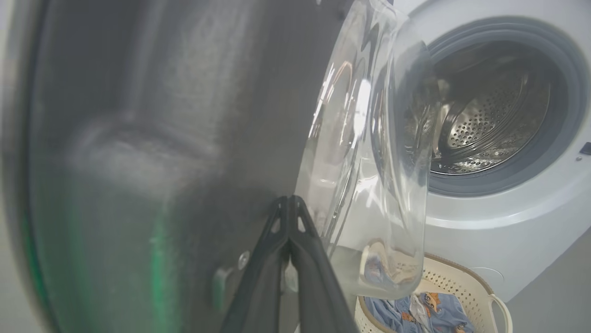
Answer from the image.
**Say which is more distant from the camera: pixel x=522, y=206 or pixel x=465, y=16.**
pixel x=522, y=206

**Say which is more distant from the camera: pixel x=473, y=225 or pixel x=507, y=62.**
pixel x=473, y=225

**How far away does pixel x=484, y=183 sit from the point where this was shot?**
18.5 inches

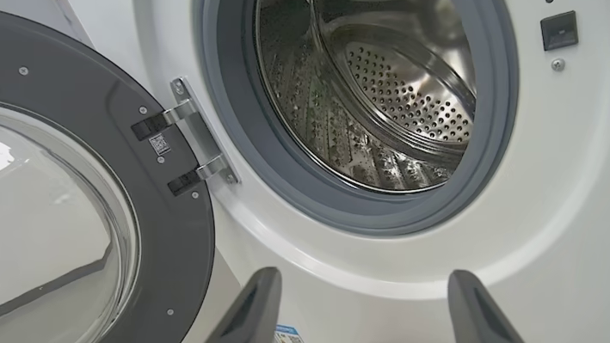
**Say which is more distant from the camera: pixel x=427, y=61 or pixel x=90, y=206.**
pixel x=427, y=61

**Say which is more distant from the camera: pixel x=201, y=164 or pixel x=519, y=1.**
pixel x=201, y=164

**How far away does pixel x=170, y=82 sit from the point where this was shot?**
20.3 inches

